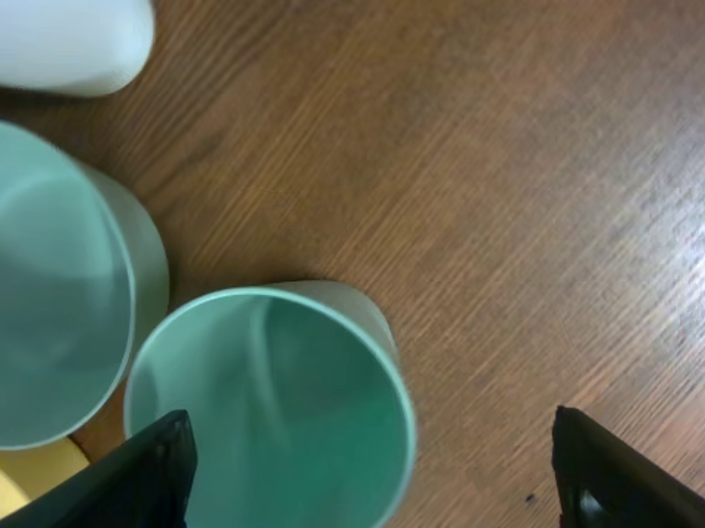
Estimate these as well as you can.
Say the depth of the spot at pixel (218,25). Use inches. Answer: 8
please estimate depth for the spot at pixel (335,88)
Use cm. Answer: 19
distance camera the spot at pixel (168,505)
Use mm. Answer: 85
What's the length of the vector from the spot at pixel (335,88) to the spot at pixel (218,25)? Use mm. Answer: 56
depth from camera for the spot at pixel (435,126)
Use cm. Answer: 19
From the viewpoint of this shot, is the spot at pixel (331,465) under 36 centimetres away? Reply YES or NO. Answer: YES.
